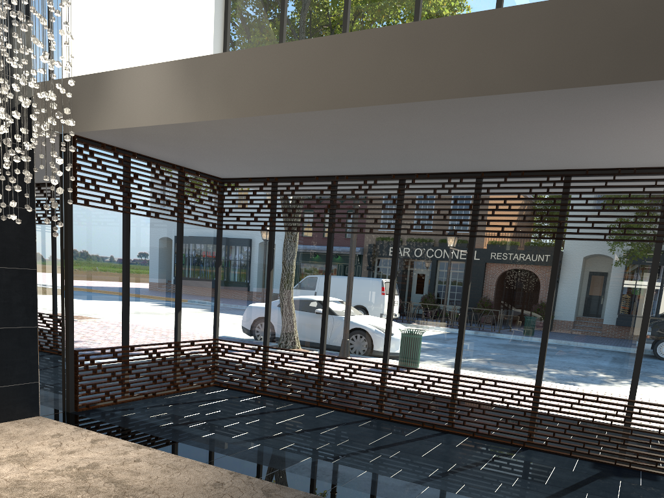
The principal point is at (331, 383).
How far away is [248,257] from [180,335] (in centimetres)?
136

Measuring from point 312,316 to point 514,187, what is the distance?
2763 millimetres

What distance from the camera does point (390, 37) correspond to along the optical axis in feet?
12.4

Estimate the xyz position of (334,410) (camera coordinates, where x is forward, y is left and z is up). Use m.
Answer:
(6.99, -0.04, -0.34)

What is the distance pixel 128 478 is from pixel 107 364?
8.31ft

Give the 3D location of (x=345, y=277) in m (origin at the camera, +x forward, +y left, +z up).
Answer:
(6.74, -0.17, 1.28)

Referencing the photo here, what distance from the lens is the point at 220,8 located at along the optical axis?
7.03 meters

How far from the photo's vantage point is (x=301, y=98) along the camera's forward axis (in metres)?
4.16

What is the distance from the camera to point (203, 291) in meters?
7.53

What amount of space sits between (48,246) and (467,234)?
428 centimetres

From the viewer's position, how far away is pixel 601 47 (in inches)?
126

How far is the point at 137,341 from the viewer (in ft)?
21.9

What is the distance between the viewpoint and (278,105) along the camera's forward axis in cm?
426

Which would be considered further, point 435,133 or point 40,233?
point 40,233

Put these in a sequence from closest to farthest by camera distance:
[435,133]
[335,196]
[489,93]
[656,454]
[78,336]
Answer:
1. [489,93]
2. [435,133]
3. [656,454]
4. [78,336]
5. [335,196]

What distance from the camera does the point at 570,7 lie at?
3.24 meters

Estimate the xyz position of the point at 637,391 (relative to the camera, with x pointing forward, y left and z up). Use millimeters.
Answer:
(5380, -2935, -77)

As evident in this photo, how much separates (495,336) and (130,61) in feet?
16.1

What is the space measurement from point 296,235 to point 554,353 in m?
3.38

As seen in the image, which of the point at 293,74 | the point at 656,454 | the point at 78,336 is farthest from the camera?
the point at 78,336

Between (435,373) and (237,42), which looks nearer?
(435,373)

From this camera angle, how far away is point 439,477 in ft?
15.7

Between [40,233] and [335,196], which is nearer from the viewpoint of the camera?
[40,233]
